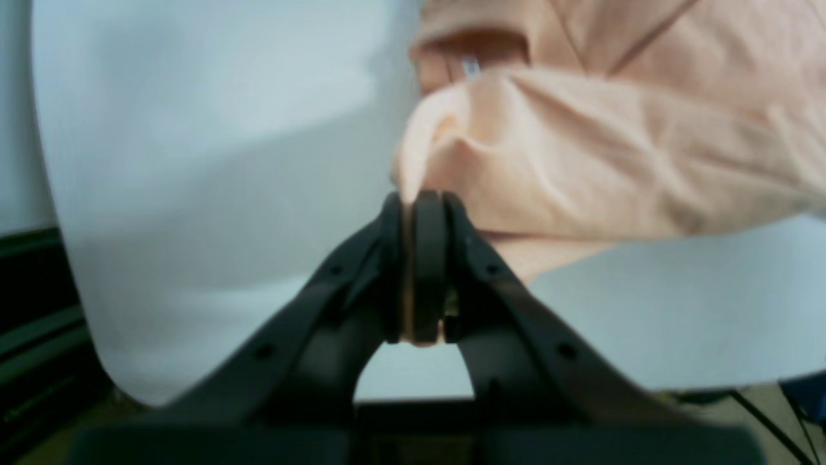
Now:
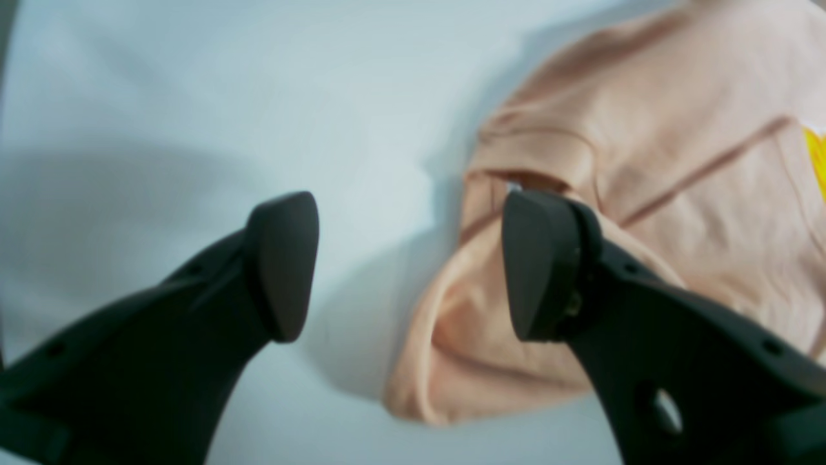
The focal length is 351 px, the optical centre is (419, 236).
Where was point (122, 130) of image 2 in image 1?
[137, 104]
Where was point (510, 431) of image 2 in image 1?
hidden
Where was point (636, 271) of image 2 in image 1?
on the gripper
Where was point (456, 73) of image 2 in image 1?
out of view
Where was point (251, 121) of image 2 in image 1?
[222, 65]
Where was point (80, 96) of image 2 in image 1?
[105, 86]
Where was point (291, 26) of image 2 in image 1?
out of view
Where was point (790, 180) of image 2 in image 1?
out of view
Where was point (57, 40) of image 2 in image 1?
[80, 46]
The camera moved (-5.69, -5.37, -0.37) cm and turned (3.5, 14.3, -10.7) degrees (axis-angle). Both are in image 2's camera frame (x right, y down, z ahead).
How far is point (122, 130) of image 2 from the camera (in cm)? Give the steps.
In image 1: (137, 104)
Lens distortion: small
Without the rotation = (137, 104) rotated by (-3.5, -14.3, 10.7) degrees = (5, 25)
Parallax in x = 5 - 122 = -117 px
Pixels from centre = 5 - 419 = -414 px
Depth = (focal length × move right - pixels from centre × move ahead) / parallax = (351 × (-5.69) - (-414) × (-0.37)) / (-117) = (-1997.19 - 153.18) / (-117) = -2150.37 / (-117) = 18.4 cm
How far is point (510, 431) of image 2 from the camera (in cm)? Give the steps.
In image 1: hidden, so can't triangulate
Depth ≈ 21.2 cm
